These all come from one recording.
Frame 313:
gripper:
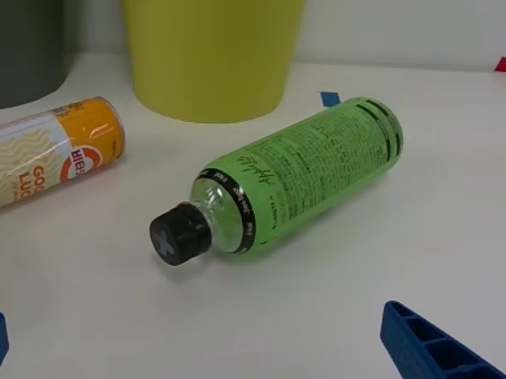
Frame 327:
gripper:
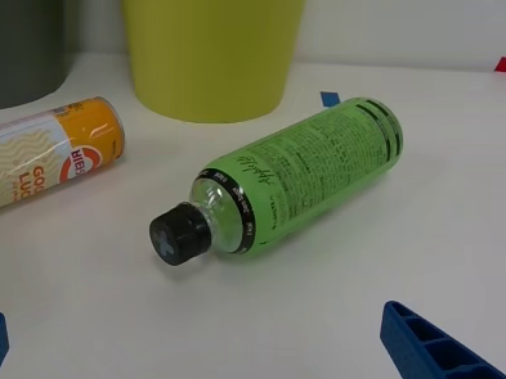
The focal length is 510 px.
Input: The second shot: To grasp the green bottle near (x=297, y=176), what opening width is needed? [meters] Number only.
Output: 0.060
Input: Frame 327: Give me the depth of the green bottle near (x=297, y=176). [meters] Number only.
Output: 0.308
